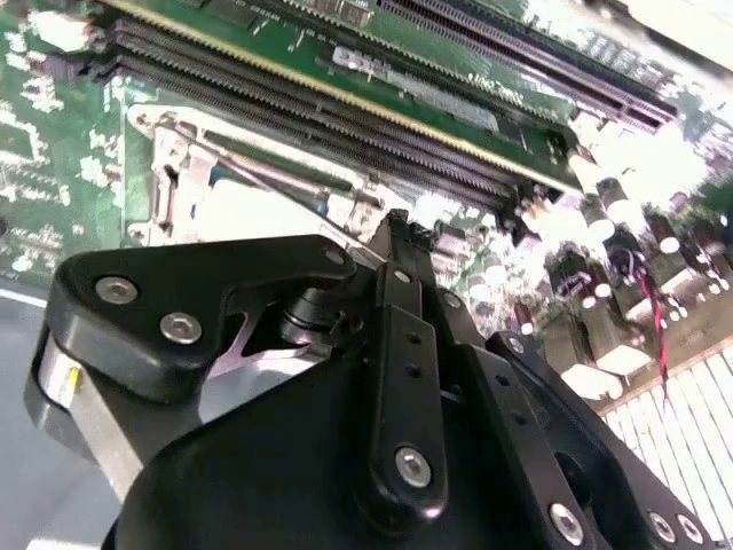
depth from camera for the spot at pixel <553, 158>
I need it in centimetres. The camera is 12.7 cm from the spot at pixel <553, 158>.
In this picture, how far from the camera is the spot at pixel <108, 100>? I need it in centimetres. Its depth is about 14.7 cm.
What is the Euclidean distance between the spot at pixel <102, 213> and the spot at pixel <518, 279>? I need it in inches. Close to 6.8 in.
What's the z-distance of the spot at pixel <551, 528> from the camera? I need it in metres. It's 0.061 m away.
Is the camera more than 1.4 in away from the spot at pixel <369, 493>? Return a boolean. True
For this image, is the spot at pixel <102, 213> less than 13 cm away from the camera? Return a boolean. False
